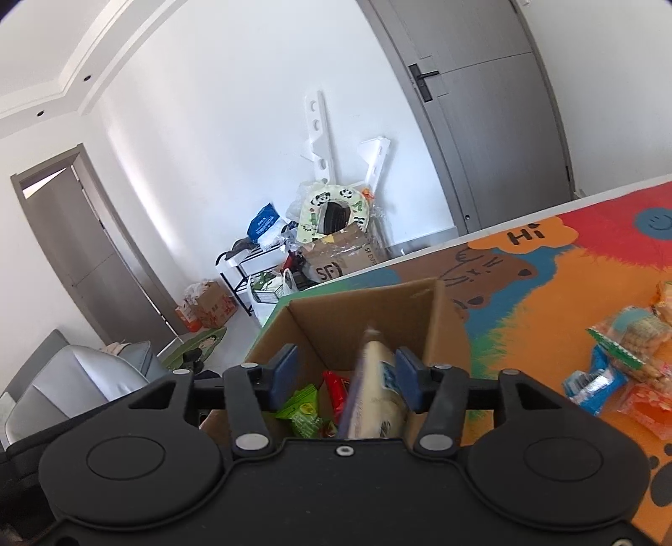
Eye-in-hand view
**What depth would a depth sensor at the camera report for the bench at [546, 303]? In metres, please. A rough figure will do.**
0.3 meters

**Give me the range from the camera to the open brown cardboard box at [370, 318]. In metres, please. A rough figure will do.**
0.3 meters

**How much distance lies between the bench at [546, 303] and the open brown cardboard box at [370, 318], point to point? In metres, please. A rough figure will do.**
0.2 meters

